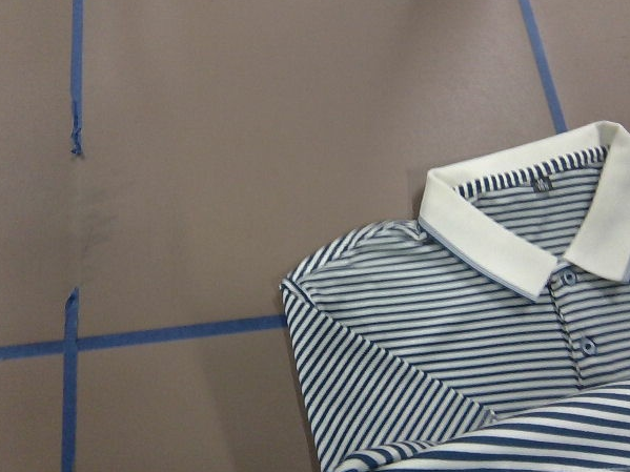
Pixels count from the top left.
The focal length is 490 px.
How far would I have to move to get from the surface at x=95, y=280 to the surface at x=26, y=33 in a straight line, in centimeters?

23.9 centimeters

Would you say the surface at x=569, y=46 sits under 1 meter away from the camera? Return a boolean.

True

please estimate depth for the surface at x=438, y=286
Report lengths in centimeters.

36.3 centimeters

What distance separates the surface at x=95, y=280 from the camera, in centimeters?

37.1 centimeters

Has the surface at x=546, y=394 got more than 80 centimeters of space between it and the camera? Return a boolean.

False

